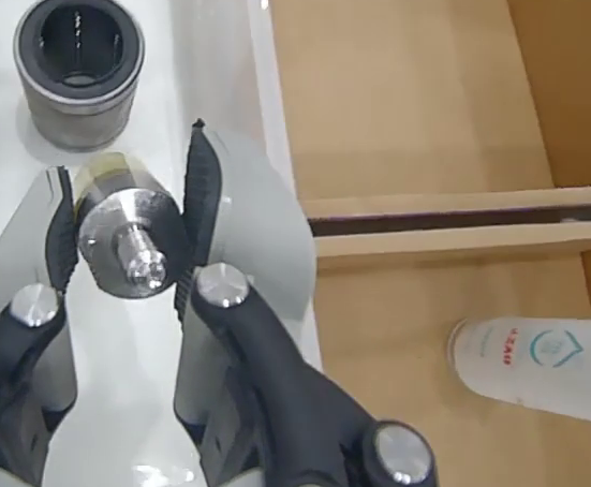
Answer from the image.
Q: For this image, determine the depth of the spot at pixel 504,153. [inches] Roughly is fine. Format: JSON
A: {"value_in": 13}
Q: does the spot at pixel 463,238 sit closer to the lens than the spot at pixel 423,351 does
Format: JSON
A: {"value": true}
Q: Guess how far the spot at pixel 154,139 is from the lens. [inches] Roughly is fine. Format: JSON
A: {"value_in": 10}
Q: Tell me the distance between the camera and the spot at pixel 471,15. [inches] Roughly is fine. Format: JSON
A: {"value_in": 13}
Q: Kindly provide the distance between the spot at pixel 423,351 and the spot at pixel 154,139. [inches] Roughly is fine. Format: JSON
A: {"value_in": 7}
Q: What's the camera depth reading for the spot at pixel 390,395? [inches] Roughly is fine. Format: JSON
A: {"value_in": 11}
